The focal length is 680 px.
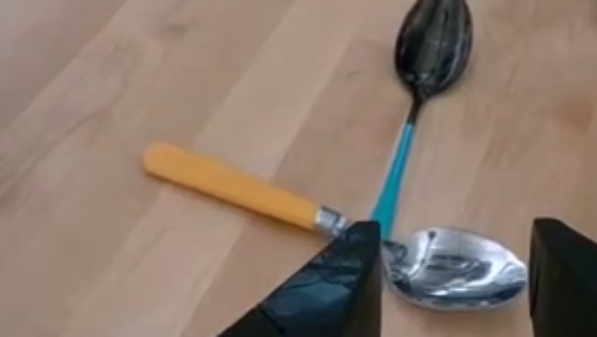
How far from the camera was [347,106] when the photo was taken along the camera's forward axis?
36.3 cm

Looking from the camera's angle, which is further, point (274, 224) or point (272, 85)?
point (272, 85)

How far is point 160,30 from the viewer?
1.346ft

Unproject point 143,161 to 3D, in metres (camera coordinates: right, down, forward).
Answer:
(-0.075, -0.004, 0.349)

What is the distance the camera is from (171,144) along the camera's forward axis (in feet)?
1.16

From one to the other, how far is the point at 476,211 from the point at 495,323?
0.186 feet

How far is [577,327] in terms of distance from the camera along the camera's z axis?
0.08 metres

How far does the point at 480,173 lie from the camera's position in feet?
1.08

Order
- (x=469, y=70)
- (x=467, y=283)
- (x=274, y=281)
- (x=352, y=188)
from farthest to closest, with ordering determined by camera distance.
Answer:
(x=469, y=70) > (x=352, y=188) > (x=274, y=281) > (x=467, y=283)

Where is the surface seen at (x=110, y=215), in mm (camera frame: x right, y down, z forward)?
(-86, 22, 331)

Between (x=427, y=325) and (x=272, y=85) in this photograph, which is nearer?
(x=427, y=325)

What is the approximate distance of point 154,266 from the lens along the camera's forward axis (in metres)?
0.31

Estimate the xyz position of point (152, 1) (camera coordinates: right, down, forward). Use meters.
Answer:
(-0.088, -0.103, 0.428)

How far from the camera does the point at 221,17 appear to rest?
0.41 meters

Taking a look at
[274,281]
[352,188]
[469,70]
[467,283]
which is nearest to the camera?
[467,283]

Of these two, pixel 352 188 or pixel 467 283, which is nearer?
pixel 467 283

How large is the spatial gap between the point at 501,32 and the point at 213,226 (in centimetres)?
20.4

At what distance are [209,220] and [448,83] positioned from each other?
0.14m

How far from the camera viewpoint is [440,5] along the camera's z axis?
0.37m

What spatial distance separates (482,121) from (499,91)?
0.084 ft

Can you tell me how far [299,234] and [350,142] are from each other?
0.06 meters

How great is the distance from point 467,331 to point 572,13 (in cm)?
22.3

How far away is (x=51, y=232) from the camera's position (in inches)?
12.88
